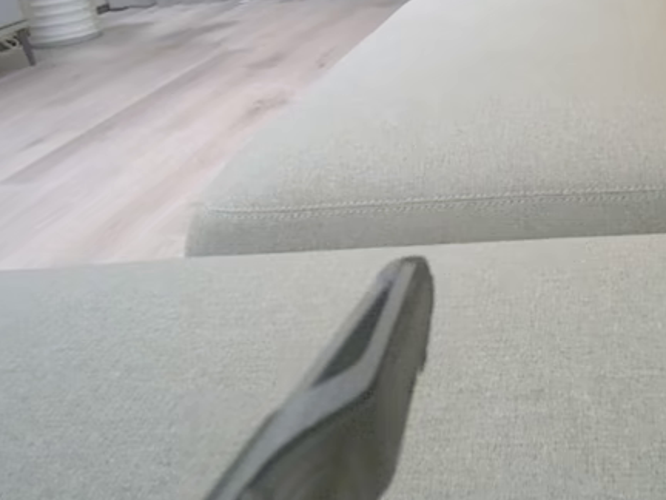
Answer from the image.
In camera coordinates, the spot at pixel [339, 31] has a depth of 311 cm.
The Euclidean distance from the spot at pixel [79, 243] to the spot at pixel [174, 150] measures 48 cm.
The depth of the spot at pixel [247, 113] is 229 cm.
Between the spot at pixel [127, 43] and the spot at pixel [56, 457], the greater distance from the camera belongs to the spot at pixel [127, 43].
